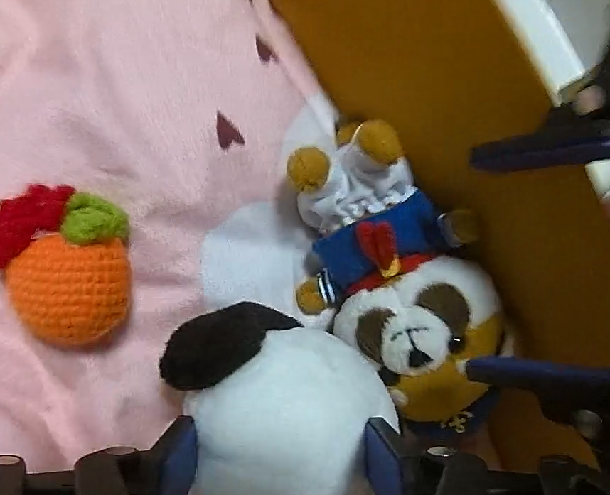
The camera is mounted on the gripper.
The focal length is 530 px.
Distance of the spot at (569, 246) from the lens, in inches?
~6.3 in
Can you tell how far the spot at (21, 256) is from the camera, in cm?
~14.6 cm
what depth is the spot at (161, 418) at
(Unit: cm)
~17.7 cm
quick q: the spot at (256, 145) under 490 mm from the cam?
Yes
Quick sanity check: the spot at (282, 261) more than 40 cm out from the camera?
No
